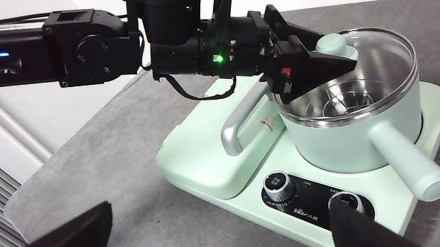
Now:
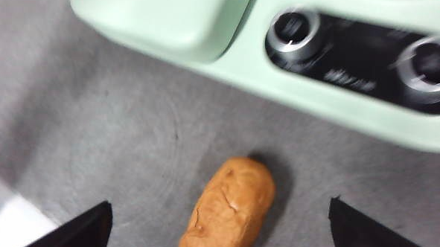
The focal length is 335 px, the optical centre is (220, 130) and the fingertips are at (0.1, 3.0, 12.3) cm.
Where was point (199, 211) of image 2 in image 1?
out of view
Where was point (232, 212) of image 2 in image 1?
out of view
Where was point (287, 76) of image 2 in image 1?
[272, 210]
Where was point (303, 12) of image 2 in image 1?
[282, 173]
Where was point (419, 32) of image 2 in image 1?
[340, 188]
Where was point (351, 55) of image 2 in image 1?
[306, 200]
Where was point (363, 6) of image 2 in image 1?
[314, 174]
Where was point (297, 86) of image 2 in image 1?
[277, 216]
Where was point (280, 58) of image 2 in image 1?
[269, 199]
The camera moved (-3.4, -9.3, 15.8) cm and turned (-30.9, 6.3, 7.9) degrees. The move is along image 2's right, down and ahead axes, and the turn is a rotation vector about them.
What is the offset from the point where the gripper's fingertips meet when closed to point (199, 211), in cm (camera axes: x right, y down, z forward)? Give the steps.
Match in image 1: out of view, so can't triangulate
Depth by eye ≈ 25.3 cm
Right of the camera = (x - centre x) · depth / focal length = (199 - 220) · 25.3 / 335 = -1.6 cm
Down from the camera = (y - centre y) · depth / focal length = (211 - 130) · 25.3 / 335 = 6.1 cm
Offset = (right, down, depth) - fingertips = (-1.6, 6.1, 25.3) - (0.1, 3.0, 12.3) = (-1.7, 3.1, 13.0) cm
If I closed now, would that point be between the fingertips? no
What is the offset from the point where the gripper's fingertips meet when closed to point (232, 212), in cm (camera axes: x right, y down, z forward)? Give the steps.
Match in image 1: out of view, so can't triangulate
Depth by eye ≈ 24.3 cm
Right of the camera = (x - centre x) · depth / focal length = (232 - 220) · 24.3 / 335 = 0.9 cm
Down from the camera = (y - centre y) · depth / focal length = (212 - 130) · 24.3 / 335 = 5.9 cm
Offset = (right, down, depth) - fingertips = (0.9, 5.9, 24.3) - (0.1, 3.0, 12.3) = (0.8, 2.9, 12.0) cm
If I closed now, would that point be between the fingertips? no
